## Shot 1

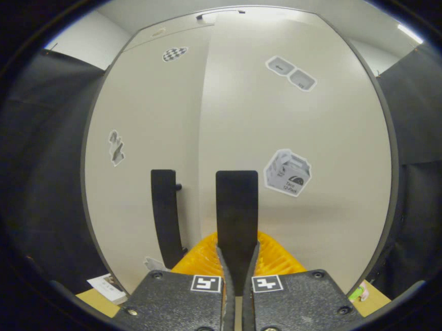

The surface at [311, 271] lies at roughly 5.8 cm from the camera.
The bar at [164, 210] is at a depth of 16.5 cm.
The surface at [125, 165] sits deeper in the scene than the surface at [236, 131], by 3.3 cm.
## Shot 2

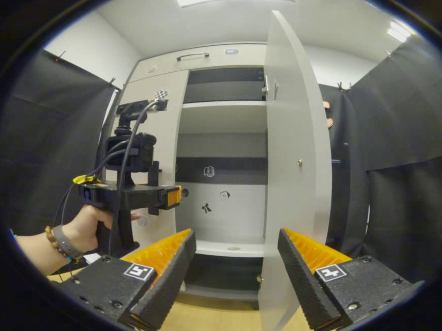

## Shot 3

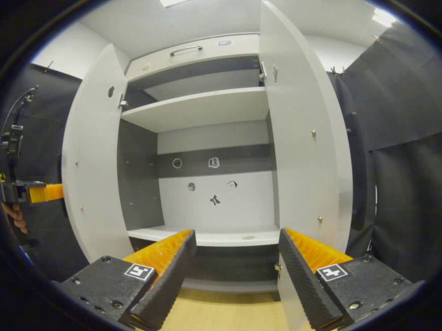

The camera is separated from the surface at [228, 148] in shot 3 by 68.5 cm.
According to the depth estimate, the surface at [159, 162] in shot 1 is 20.1 cm from the camera.
